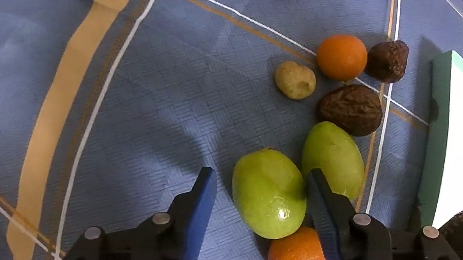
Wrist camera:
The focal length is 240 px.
### To drop the orange seen at <343, 54> out of the shot soonest, which way should the camera pan, left or right?
A) right
B) left
B) left

### Would it be wrong to deny that the green fruit seen at <269, 184> is to the right of the brown wrinkled fruit seen at <353, 107>, from the camera's perspective?
A) yes
B) no
B) no

### If the green fruit seen at <269, 184> were mistakenly moved to exactly where the orange seen at <343, 54> is, would it shift to the right or left?
A) right
B) left
A) right

### If the items were listed from top to bottom as they appear in the image, would the green fruit seen at <269, 184> come before the brown wrinkled fruit seen at <353, 107>?
A) no
B) yes
A) no

### Left or right: which direction should I push the brown wrinkled fruit seen at <353, 107> to widen its gap from the photo's centre line?
A) left
B) right
B) right

